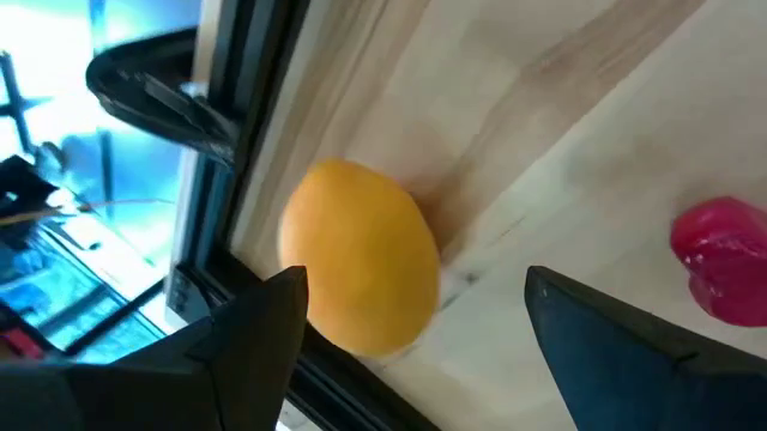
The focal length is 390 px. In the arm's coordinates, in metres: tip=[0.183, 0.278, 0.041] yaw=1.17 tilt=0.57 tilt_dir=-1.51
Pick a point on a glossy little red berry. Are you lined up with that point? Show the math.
Glossy little red berry: at (725, 275)
Going straight down, the gripper lands at: (472, 215)
Offset right in the image ≈ 0.067 m
Offset up in the image ≈ 0.014 m (as if seen from straight overhead; perspective puts the point's pixel below the landing spot)
Image right, in the arm's axes = (cos(yaw), sin(yaw)) = (cos(1.17), sin(1.17)) = (0.390, 0.921)
Image up, in the arm's axes = (-sin(yaw), cos(yaw)) = (-0.921, 0.390)
Move = offset right × image right + offset up × image up = 0.067 × (0.390, 0.921) + 0.014 × (-0.921, 0.390) = (0.013, 0.067) m
Goal = tip + move = (0.183, 0.278) + (0.013, 0.067) = (0.196, 0.345) m
Length of the move = √(0.013² + 0.067²) = 0.068 m
Lined up (within 0.02 m)? 0.068 ≥ 0.02, so no
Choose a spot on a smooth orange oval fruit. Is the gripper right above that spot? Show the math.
Smooth orange oval fruit: at (361, 256)
Going straight down, the gripper lands at: (472, 215)
Offset right in the image ≈ -0.026 m
Offset up in the image ≈ -0.006 m
Image right, in the arm's axes = (cos(yaw), sin(yaw)) = (cos(1.17), sin(1.17)) = (0.390, 0.921)
Image up, in the arm's axes = (-sin(yaw), cos(yaw)) = (-0.921, 0.390)
Move = offset right × image right + offset up × image up = -0.026 × (0.390, 0.921) + (-0.006) × (-0.921, 0.390) = (-0.005, -0.026) m
Goal = tip + move = (0.183, 0.278) + (-0.005, -0.026) = (0.178, 0.252) m
Length of the move = √((-0.005)² + (-0.026)²) = 0.026 m
Lined up (within 0.02 m)? 0.026 ≥ 0.02, so no
